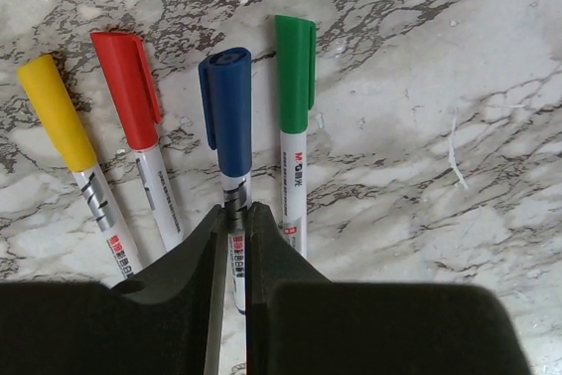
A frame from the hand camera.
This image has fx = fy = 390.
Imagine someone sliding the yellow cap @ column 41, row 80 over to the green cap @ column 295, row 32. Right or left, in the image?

right

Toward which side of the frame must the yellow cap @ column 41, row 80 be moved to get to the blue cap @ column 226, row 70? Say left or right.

right

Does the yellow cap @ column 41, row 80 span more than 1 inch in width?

no

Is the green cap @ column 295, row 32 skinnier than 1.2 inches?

yes

